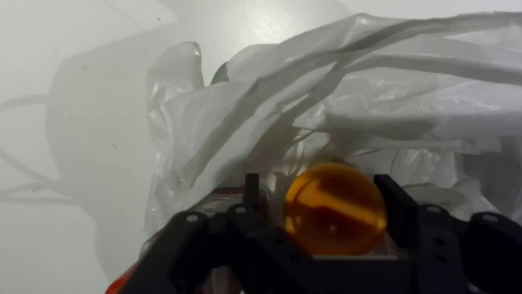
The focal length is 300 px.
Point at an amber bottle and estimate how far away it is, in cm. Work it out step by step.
Pixel: (334, 208)
Endpoints: (283, 206), (385, 208)
Size in pixels = sqrt((385 - 283)^2 + (208 - 206)^2) = 102 px
Physical size ≈ 4.9 cm
Distance = focal length * physical size / size in pixels = 300 * 4.9 / 102 = 14.4 cm
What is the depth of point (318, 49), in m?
0.12
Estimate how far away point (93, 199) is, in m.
0.26
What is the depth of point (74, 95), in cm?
23.9
